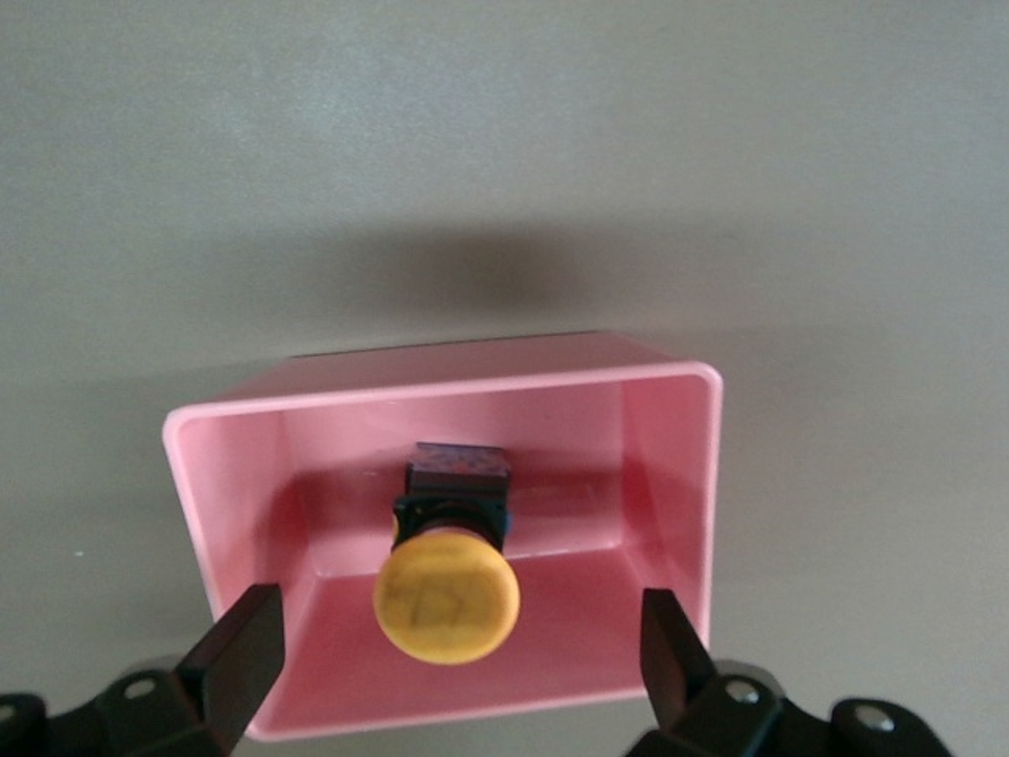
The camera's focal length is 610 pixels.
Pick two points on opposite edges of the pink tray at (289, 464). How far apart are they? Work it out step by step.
Real span ~ 14.1 cm
Opposite edges: (199, 559), (712, 498)
Apparent span = sqrt((712 - 199)**2 + (559 - 498)**2) = 517 px
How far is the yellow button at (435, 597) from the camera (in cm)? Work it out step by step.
Real span ~ 3.8 cm
Opposite edges: (374, 597), (519, 597)
Apparent span = 519 - 374 = 145 px
Distance = focal length * real span / apparent span = 610 * 3.8 / 145 = 16.0 cm
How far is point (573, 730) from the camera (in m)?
0.282
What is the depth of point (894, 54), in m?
0.207
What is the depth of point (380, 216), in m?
0.207
